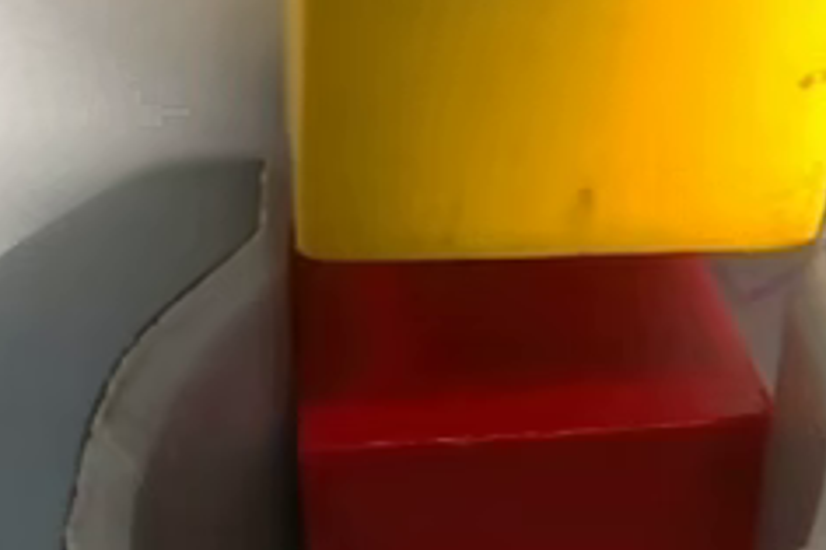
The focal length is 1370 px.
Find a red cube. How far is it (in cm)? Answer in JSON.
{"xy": [526, 432], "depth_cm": 10.5}
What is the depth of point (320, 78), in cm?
9.2
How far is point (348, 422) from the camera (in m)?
0.107
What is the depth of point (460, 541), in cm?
11.0
